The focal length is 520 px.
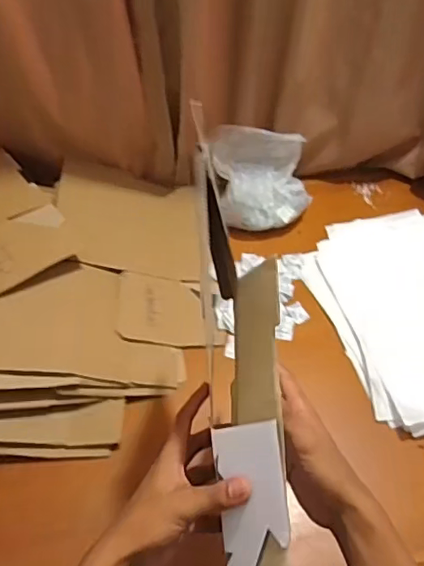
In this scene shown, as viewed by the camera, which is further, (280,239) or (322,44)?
(280,239)

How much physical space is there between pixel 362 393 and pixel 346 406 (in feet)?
0.117

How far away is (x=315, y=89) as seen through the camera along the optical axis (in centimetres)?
99.0

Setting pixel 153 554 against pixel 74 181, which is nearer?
pixel 153 554

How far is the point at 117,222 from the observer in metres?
0.989

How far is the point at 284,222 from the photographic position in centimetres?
104.6

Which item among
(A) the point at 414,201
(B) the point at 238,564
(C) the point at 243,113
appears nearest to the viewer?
(B) the point at 238,564

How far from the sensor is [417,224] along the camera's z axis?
3.465 feet

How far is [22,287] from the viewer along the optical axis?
0.846 meters

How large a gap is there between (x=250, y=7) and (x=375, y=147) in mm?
436

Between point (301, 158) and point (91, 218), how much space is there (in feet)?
1.545

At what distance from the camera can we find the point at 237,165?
3.468 feet

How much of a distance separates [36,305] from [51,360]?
0.091m

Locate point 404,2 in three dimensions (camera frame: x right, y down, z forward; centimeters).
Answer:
(32.5, -47.5, 82.7)

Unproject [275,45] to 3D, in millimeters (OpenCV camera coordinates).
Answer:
(111, -419, 882)

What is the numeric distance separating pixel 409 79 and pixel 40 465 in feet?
2.994

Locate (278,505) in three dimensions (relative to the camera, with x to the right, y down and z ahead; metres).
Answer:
(0.048, 0.155, 0.383)

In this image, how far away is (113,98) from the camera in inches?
36.26

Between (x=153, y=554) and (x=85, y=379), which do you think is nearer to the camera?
(x=153, y=554)

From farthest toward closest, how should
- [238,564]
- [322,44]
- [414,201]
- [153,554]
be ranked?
[414,201], [322,44], [153,554], [238,564]

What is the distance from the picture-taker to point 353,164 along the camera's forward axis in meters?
1.146

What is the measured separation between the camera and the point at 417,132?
104.7 cm

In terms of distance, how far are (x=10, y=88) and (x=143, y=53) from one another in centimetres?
25.3
